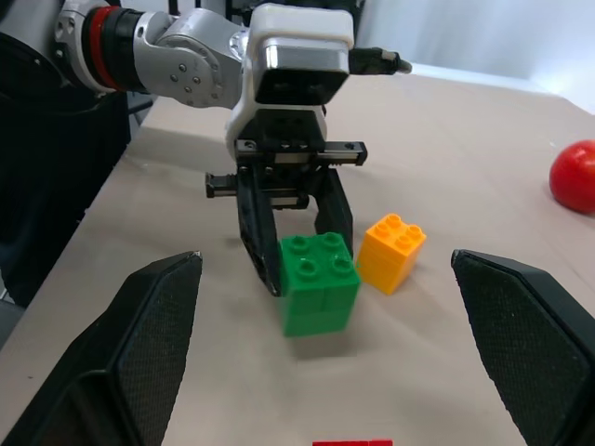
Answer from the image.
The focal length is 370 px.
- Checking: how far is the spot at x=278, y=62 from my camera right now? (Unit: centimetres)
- Roughly 15.8 cm
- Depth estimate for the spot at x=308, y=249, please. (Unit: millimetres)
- Roughly 184 mm
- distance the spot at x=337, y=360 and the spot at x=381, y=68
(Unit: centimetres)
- Roughly 17.5 cm
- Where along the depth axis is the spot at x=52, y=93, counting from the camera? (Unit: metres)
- Roughly 0.297 m
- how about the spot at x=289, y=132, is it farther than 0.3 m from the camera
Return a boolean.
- False
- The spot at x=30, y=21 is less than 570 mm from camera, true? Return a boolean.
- True
